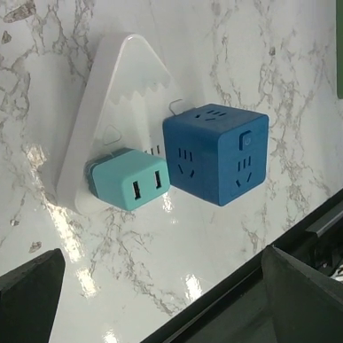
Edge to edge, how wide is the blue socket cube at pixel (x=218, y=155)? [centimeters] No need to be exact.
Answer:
8 cm
